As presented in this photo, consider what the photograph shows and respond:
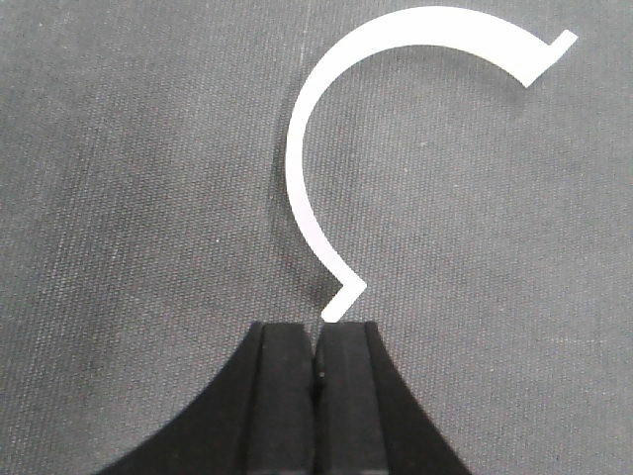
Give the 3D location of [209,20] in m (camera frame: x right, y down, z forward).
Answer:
(-0.050, -0.097, 0.244)

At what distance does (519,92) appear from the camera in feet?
0.823

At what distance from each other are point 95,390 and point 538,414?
19.7cm

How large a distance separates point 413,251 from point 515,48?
0.365 feet

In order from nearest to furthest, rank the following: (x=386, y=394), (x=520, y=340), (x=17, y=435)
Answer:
(x=386, y=394)
(x=17, y=435)
(x=520, y=340)

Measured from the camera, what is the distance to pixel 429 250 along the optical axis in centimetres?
23.2

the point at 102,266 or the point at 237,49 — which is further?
the point at 237,49

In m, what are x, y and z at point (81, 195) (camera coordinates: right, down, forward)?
(-0.104, -0.009, 0.225)

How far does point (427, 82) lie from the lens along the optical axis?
24.7 cm

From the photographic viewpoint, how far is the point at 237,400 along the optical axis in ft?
0.264

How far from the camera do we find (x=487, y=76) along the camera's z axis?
9.86 inches

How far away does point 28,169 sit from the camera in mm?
225

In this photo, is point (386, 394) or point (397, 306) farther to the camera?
point (397, 306)

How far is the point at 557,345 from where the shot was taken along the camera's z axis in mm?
230

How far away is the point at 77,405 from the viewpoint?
20.9 cm

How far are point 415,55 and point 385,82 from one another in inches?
0.86

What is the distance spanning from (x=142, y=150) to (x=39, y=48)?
0.072 metres

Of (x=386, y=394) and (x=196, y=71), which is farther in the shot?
(x=196, y=71)

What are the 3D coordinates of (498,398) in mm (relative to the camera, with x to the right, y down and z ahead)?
(86, 83, 223)

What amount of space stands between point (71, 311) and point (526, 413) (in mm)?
209

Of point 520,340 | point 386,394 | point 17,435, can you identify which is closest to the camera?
point 386,394

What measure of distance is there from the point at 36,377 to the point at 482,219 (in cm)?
21.4

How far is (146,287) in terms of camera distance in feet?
0.718
